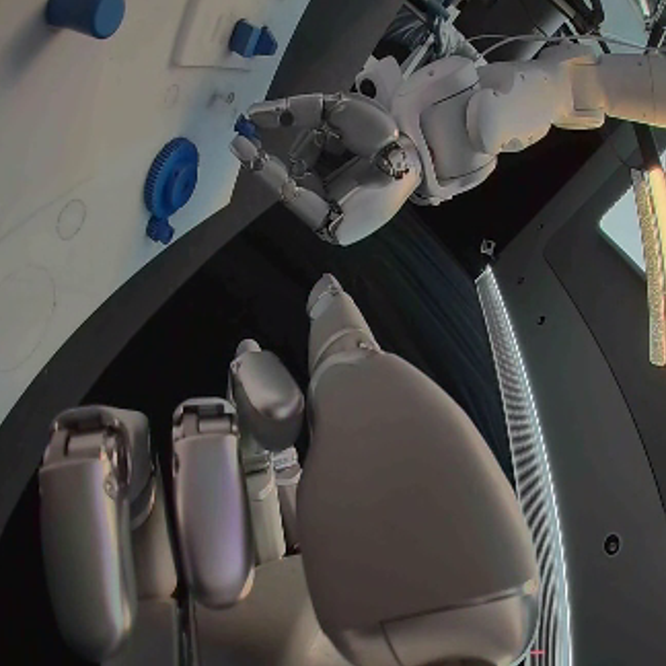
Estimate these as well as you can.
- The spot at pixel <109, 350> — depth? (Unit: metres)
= 0.26
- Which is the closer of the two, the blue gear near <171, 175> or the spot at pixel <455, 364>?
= blue gear near <171, 175>
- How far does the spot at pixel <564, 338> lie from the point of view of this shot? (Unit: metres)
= 1.89
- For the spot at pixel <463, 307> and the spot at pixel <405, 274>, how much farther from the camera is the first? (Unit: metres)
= 0.61
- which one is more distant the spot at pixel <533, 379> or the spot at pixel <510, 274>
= spot at pixel <510, 274>
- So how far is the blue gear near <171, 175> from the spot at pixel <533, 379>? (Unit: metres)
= 2.55
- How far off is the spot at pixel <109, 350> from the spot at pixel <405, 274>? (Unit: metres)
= 1.49
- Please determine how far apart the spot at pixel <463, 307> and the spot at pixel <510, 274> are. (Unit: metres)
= 1.06
